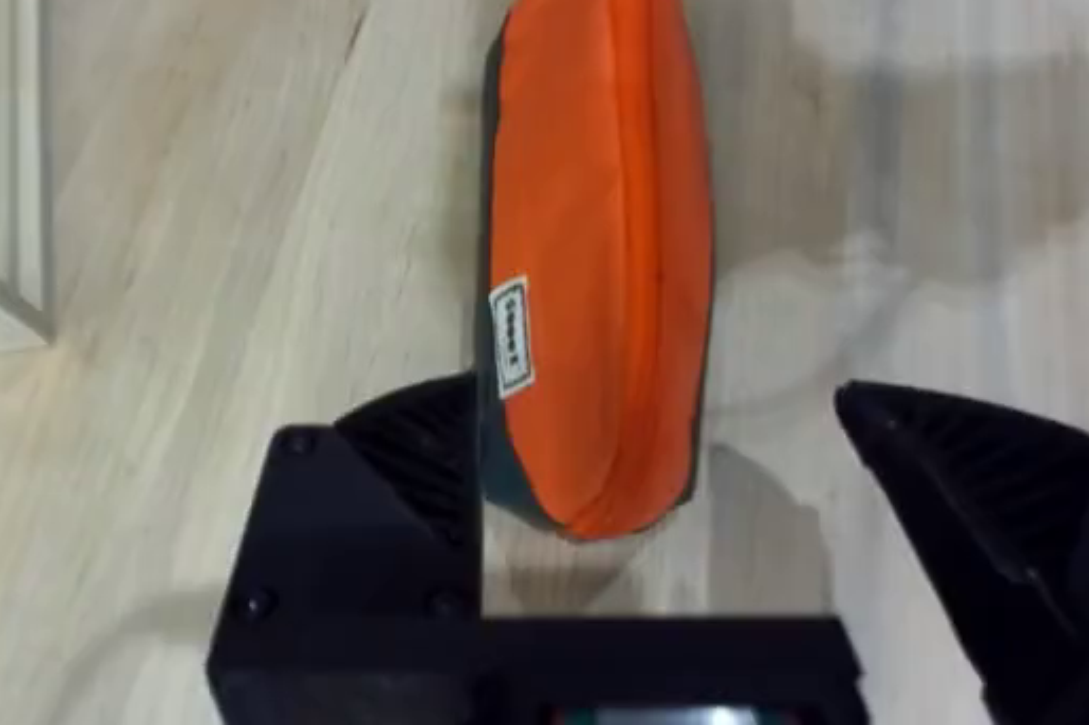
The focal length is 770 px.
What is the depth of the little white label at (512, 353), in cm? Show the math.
Physical size ≈ 3.5 cm
Edges: (507, 282), (515, 392)
Size in pixels = sqrt((515 - 507)^2 + (392 - 282)^2) = 110 px
Distance from the camera = focal length * physical size / size in pixels = 770 * 3.5 / 110 = 24.5 cm
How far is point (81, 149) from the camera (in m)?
0.319
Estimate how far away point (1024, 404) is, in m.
0.312
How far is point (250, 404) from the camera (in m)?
0.289
